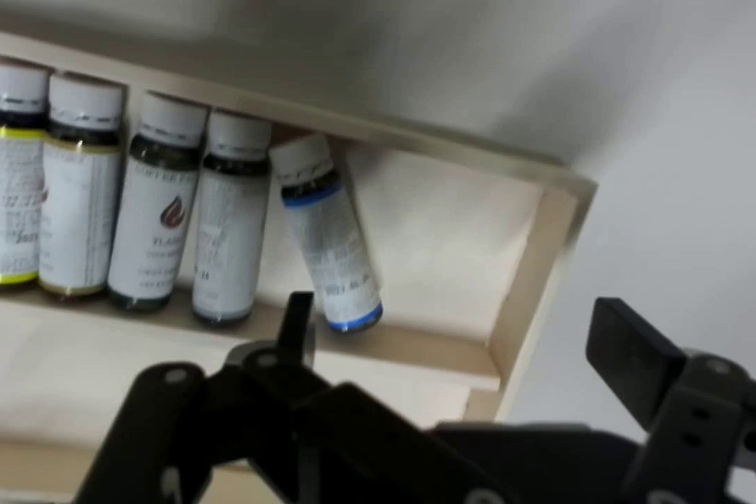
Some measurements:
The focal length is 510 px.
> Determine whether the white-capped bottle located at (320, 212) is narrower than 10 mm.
Nope.
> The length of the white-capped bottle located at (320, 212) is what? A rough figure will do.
~79 mm.
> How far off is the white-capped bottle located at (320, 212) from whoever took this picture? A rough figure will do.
~187 mm.
